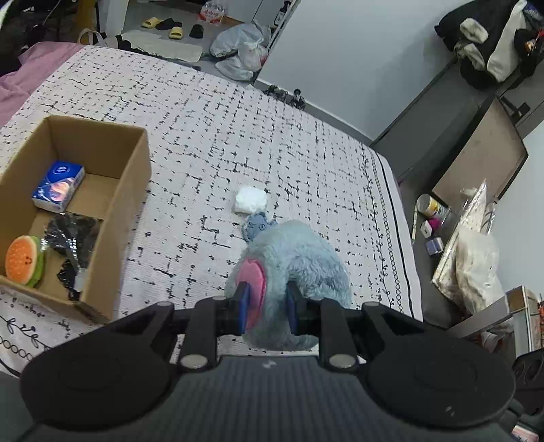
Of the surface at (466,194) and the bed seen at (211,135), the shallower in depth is the bed seen at (211,135).
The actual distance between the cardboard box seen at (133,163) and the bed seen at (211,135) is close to 232 mm.
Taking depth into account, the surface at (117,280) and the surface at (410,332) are 240 mm apart.
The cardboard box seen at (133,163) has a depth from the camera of 213 mm.
